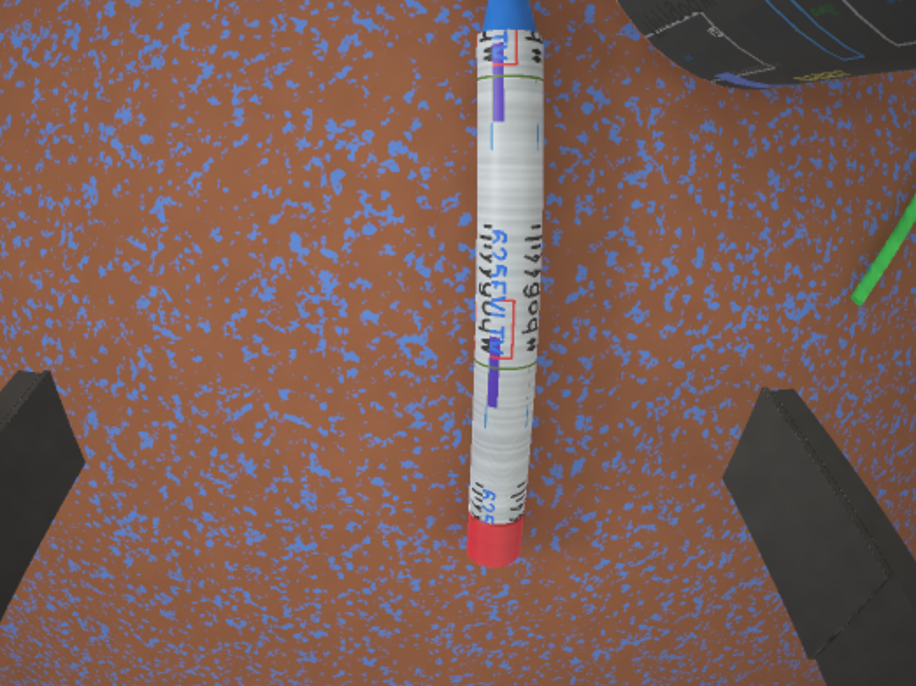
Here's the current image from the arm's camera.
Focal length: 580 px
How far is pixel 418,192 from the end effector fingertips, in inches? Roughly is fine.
2 inches
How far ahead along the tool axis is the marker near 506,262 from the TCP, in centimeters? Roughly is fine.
4 centimeters
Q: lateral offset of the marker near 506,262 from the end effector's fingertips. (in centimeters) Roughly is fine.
2 centimeters to the right
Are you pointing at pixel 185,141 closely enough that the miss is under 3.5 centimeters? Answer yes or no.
No
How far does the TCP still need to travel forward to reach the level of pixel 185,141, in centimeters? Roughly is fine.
6 centimeters
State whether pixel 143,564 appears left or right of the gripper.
Left
